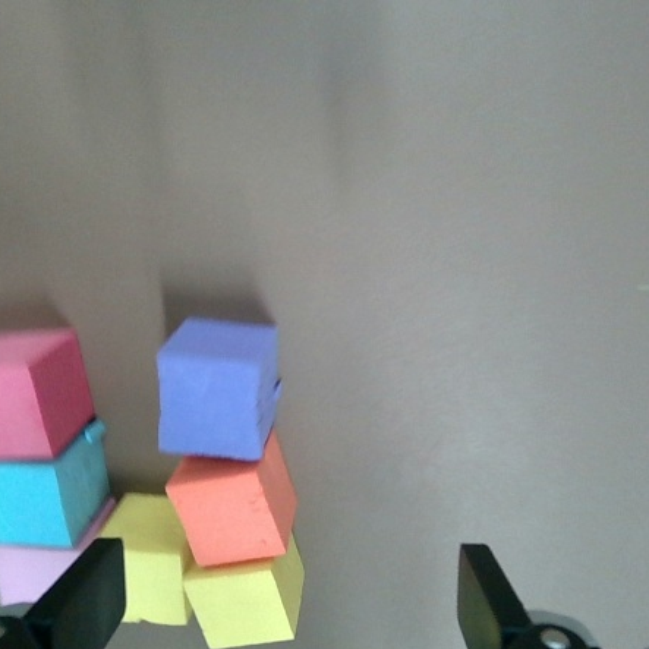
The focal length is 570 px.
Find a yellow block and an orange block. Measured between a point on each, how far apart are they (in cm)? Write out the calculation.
Yellow block: pixel (243, 594), depth ≈ 34.9 cm
Orange block: pixel (232, 506), depth ≈ 33.2 cm
Offset in the image plane ≈ 5.9 cm
Depth offset = 34.9 − 33.2 = 1.7 cm
Total distance = √(offset in the image plane² + depth offset²) = √(5.9² + 1.7²) = 6.1 cm
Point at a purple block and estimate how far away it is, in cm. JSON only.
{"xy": [220, 390], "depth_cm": 30.9}
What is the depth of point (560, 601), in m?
0.423
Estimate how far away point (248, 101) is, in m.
0.314
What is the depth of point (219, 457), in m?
0.345
